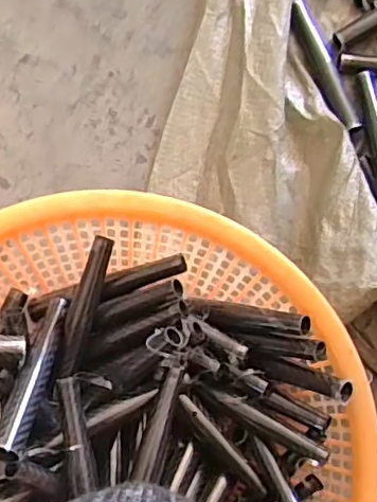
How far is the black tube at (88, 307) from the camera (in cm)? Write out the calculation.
Opposite edges: (105, 236), (61, 378)
Real span ≈ 12.6 cm
Span in the image = √((105 - 61)² + (378 - 236)²) = 149 px
Focal length ≈ 600 px
Distance = focal length · real span / span in the image = 600 · 12.6 / 149 = 50.7 cm
